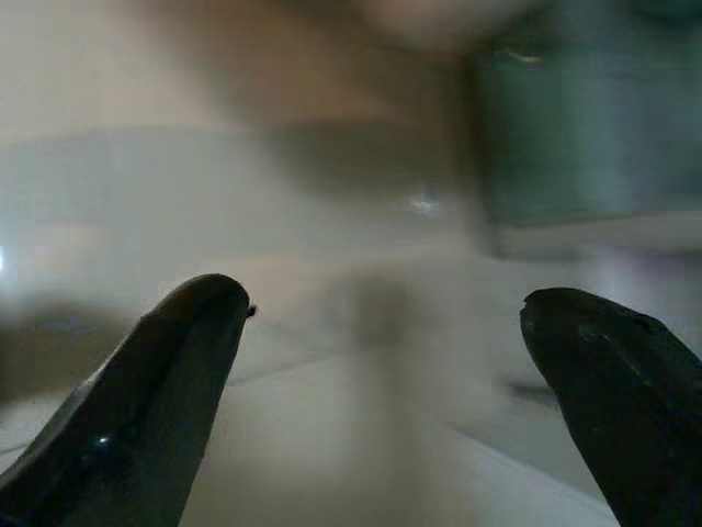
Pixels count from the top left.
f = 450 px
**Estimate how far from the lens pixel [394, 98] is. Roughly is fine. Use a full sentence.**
The range from the camera to pixel [394, 98] is 33 inches.

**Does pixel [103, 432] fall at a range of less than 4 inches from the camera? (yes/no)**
Yes

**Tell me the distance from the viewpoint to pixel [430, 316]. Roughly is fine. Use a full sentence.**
The estimated depth of pixel [430, 316] from the camera is 34 inches.

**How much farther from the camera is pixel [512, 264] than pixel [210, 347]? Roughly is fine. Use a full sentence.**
The additional distance from the camera to pixel [512, 264], beyond pixel [210, 347], is 34 inches.

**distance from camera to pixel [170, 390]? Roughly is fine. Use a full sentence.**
The camera is separated from pixel [170, 390] by 3 inches.

